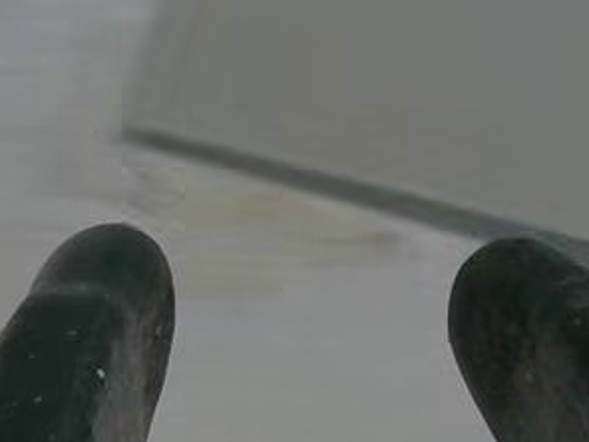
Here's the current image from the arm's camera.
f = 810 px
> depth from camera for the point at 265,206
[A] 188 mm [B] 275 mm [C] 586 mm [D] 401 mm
[B]
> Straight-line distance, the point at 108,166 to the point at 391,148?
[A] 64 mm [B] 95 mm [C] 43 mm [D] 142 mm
[B]
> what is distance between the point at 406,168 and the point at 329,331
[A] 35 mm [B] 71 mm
[B]
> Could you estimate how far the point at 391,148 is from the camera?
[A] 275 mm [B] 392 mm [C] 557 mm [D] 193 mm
[A]
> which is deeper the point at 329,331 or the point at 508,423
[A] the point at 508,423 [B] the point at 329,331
[B]
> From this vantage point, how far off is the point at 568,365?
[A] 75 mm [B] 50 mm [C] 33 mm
[A]
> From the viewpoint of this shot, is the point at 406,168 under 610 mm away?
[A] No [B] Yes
[B]
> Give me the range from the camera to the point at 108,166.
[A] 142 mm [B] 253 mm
[B]
